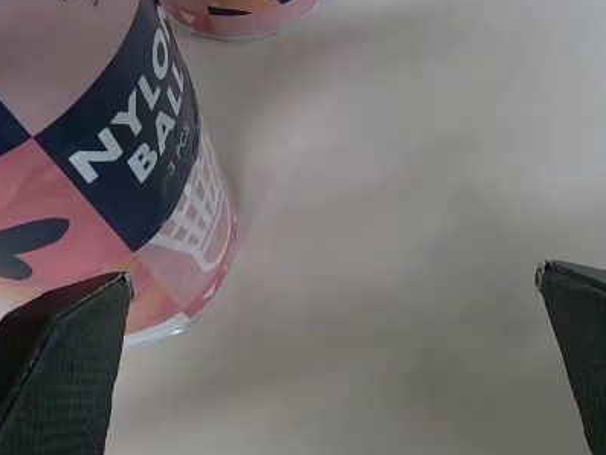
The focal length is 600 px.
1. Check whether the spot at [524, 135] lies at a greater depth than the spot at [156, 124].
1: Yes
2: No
1: Yes
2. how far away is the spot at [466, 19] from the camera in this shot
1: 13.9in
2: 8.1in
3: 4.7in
2: 8.1in
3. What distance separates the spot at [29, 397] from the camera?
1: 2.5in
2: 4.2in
1: 2.5in
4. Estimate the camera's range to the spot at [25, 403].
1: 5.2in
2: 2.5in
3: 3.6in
2: 2.5in
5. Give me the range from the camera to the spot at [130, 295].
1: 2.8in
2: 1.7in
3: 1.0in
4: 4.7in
4: 4.7in
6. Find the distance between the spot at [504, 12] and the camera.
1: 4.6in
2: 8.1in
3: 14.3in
2: 8.1in
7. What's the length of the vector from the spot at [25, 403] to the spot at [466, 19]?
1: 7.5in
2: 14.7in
1: 7.5in
